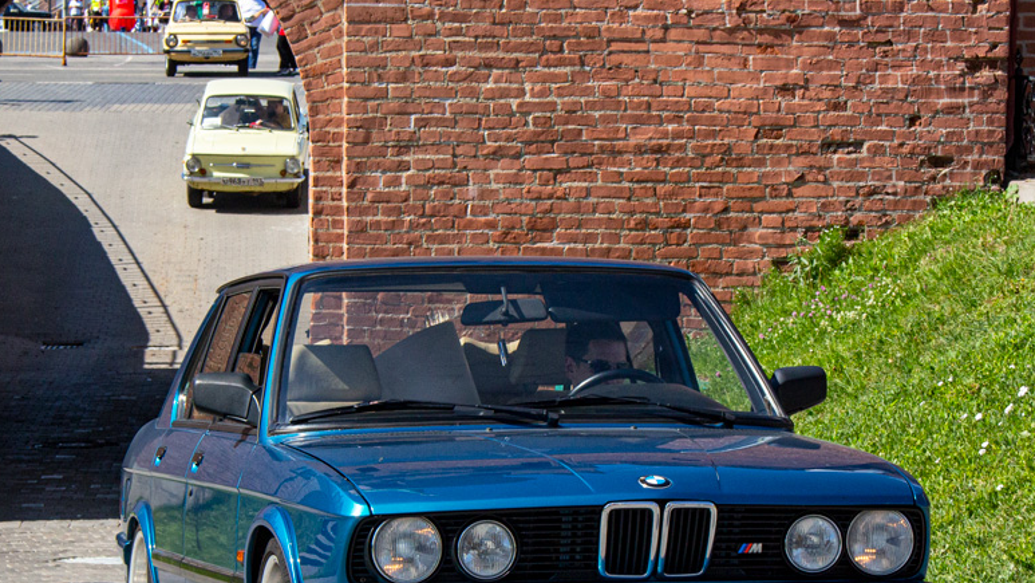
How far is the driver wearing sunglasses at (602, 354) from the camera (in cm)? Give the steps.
Endpoints: (572, 322), (572, 390)
True size: about 23.6 cm
Apparent size = 390 - 322 = 68 px
Focal length: about 2010 px
Distance = focal length * true size / apparent size = 2010 * 23.6 / 68 = 697.6 cm
